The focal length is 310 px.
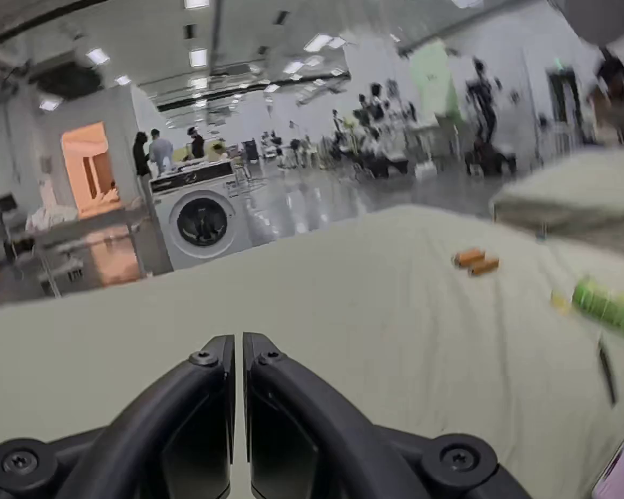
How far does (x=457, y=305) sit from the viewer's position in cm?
50.1

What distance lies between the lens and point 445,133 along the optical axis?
208.68 inches

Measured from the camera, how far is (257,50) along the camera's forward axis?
268.80 inches

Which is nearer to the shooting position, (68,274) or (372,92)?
(68,274)

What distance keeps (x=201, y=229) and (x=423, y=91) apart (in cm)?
496.1

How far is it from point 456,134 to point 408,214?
15.105 ft

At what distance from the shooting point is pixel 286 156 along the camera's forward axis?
7490mm

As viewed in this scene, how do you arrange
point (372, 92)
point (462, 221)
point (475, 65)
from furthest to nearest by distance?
point (372, 92), point (475, 65), point (462, 221)

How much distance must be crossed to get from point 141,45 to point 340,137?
606.6cm

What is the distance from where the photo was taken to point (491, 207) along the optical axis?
4.866ft

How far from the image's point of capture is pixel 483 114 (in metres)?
3.49

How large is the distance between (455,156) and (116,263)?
557.8 centimetres

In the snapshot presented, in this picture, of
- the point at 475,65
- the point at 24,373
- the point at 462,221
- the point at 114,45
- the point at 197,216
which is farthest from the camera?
the point at 114,45

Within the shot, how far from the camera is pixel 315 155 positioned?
25.218ft

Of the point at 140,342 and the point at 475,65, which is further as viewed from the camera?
the point at 475,65

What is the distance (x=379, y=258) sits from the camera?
74.5cm

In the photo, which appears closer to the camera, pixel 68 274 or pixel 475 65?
pixel 68 274

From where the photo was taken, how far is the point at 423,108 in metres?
5.15

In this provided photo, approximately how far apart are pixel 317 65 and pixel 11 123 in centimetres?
762.4

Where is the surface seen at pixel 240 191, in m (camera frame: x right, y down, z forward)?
(-0.487, -0.396, 2.014)

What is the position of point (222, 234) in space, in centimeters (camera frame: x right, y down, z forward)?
(-62.9, -10.3, 209.8)

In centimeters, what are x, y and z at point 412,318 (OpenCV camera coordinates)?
(17.2, 11.7, 50.0)

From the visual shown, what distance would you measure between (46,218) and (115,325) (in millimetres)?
1746
